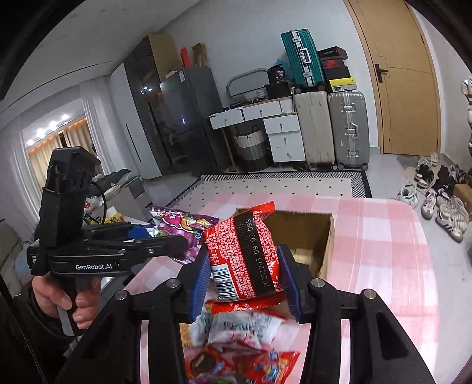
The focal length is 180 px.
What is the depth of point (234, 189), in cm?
190.5
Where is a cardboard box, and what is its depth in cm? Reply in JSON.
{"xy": [309, 234], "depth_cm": 32.6}
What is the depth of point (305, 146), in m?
1.677
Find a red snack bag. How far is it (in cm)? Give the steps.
Location: (241, 248)
Opposite edges: (238, 214), (255, 297)
Apparent size = √((255 − 238)² + (297 − 214)²) = 85 px
True size ≈ 5.4 cm
Depth = focal length × true size ÷ apparent size = 180 × 5.4 ÷ 85 = 11.4 cm
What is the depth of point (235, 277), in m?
0.105
